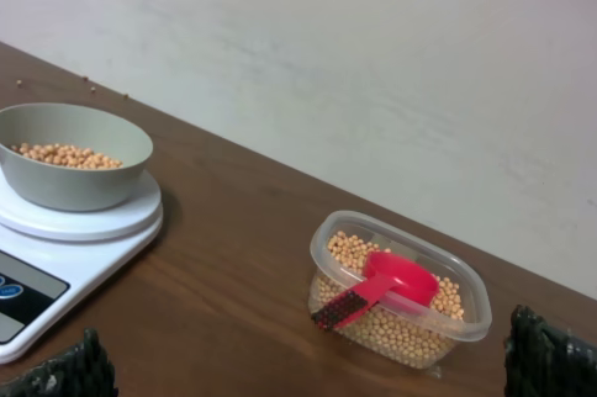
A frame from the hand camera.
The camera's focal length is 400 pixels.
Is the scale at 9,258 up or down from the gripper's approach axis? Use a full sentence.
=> To aim directly at the scale at 9,258, the end effector must shift, in its own frame, down.
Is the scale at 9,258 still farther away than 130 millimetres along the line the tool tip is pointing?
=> Yep
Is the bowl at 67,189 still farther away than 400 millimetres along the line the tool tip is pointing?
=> Nope
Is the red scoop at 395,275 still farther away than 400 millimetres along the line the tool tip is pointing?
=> Nope
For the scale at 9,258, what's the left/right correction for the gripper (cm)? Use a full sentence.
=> The TCP must translate sideways to align with the scale at 9,258, by 20.2 centimetres to the left.
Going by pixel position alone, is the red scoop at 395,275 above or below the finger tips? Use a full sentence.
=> The red scoop at 395,275 appears above the finger tips in the picture.
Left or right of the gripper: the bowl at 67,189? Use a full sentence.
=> Relative to my fingers, the bowl at 67,189 is on my left.
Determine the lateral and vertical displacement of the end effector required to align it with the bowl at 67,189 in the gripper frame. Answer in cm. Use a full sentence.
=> To center the bowl at 67,189 on the tool axis, the gripper moves 16.8 centimetres to the left and 2.9 centimetres down.
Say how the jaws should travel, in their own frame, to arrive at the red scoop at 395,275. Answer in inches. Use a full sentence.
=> Measured from the fingertips in the gripper frame, the red scoop at 395,275 lies 3.1 inches to the right, 4.2 inches down and 8.1 inches forward.
